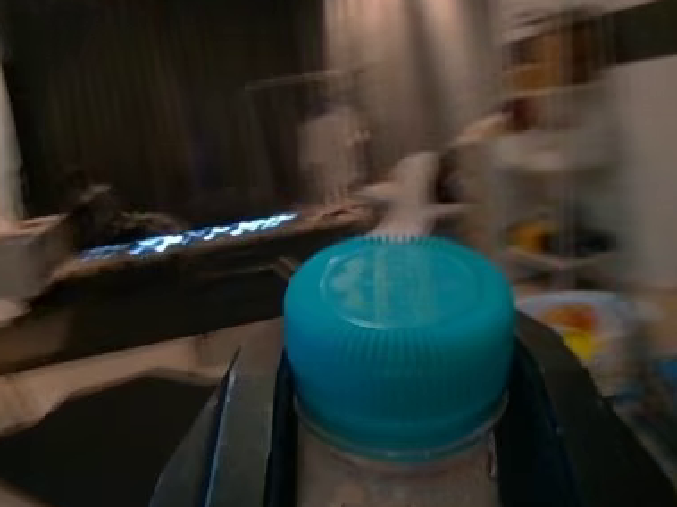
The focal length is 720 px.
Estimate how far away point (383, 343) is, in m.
0.08
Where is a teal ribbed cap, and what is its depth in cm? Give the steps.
Position in the image: (395, 324)
Opposite edges: (286, 348), (511, 348)
Size in the image = 511 - 286 = 225 px
Physical size ~ 2.5 cm
Depth = focal length * physical size / size in the image = 720 * 2.5 / 225 = 8.0 cm
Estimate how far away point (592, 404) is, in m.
0.08
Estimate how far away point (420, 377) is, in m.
0.08
